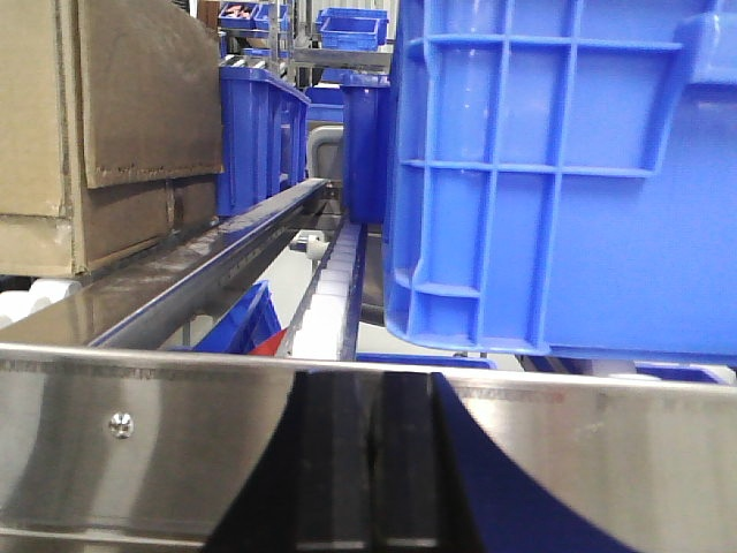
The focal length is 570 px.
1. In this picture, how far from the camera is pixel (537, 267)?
The camera is 26.0 centimetres from pixel (537, 267).
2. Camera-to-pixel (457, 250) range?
Roughly 25.9 centimetres from the viewpoint.
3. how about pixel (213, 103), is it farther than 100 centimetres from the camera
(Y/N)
N.
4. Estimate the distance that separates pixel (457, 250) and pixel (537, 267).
That's roughly 3.7 centimetres.
